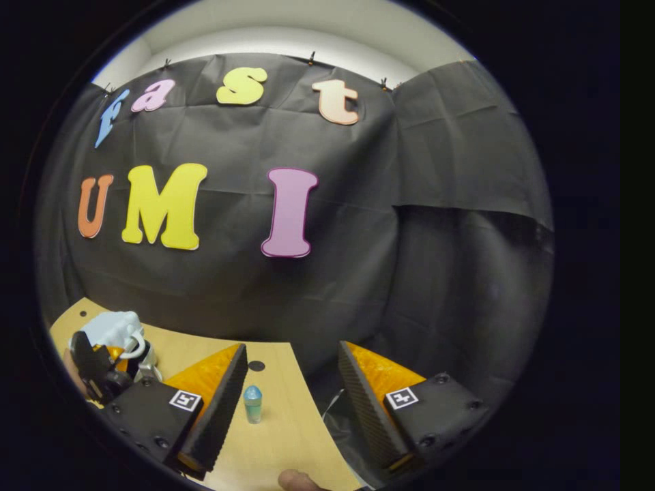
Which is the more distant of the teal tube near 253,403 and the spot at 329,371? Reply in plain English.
Out of the teal tube near 253,403 and the spot at 329,371, the one further from the camera is the spot at 329,371.
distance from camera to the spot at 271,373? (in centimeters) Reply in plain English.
The distance between the lens and the spot at 271,373 is 49.8 centimeters.
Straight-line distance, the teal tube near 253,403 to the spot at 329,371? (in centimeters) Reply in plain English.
The straight-line distance between the teal tube near 253,403 and the spot at 329,371 is 59.0 centimeters.
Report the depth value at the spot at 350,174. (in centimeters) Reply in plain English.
The range from the camera to the spot at 350,174 is 72.7 centimeters.
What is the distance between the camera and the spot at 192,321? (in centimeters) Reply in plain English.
The camera sees the spot at 192,321 at a depth of 58.4 centimeters.
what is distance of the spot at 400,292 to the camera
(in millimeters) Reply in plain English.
From where the picture was taken, the spot at 400,292 is about 771 millimeters away.
